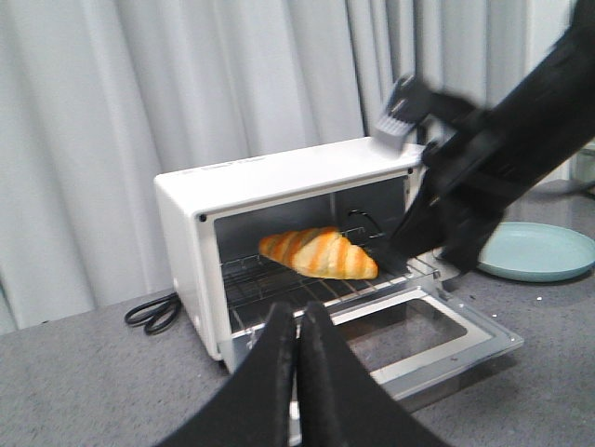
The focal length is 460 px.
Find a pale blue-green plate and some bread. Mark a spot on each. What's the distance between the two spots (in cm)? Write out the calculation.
Pale blue-green plate: at (530, 251), depth ≈ 74.3 cm
Bread: at (317, 251), depth ≈ 54.3 cm
Offset across the image ≈ 35.1 cm
Depth offset = 74.3 − 54.3 = 20.0 cm
Straight-line distance = √(offset across the image² + depth offset²) = √(35.1² + 20.0²) = 40.4 cm
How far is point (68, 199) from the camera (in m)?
0.66
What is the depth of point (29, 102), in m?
0.61
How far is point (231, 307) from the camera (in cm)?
57.7
